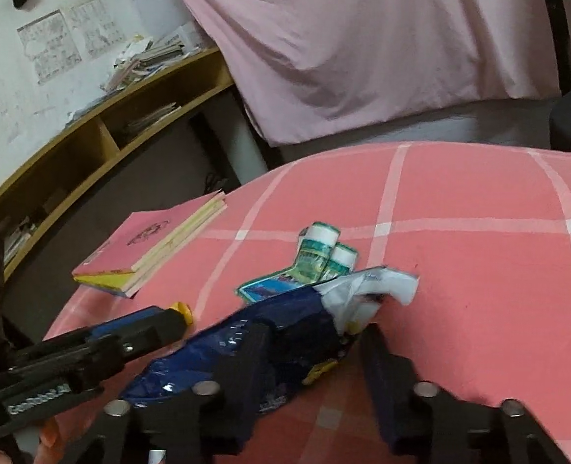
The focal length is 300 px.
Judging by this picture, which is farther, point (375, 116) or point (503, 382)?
point (375, 116)

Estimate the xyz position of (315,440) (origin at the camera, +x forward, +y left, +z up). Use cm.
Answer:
(9.4, -1.0, -7.8)

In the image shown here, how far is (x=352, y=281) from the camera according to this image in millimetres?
107

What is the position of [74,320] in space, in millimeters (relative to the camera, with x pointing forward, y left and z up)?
(256, 229, -88)

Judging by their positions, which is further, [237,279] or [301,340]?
[237,279]

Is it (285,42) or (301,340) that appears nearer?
(301,340)

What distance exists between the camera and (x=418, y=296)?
0.119 m

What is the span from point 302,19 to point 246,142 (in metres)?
0.581

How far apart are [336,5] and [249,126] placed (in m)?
0.558

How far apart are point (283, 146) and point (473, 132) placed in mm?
694

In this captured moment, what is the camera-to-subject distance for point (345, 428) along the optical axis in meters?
0.093

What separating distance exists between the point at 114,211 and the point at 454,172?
3.582ft

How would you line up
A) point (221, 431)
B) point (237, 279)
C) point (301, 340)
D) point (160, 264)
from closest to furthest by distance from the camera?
1. point (221, 431)
2. point (301, 340)
3. point (237, 279)
4. point (160, 264)

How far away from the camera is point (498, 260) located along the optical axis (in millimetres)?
109

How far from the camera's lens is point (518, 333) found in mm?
84

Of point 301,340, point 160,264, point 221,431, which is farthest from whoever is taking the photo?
point 160,264

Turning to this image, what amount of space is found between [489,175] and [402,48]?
0.741m

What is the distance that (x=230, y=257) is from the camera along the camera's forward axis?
0.210 metres

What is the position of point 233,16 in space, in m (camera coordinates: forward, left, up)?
(0.790, 0.183, 0.703)

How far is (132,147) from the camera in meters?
0.681

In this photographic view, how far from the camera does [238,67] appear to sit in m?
0.900

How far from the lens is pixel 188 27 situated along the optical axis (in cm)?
84.7

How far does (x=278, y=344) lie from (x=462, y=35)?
843mm
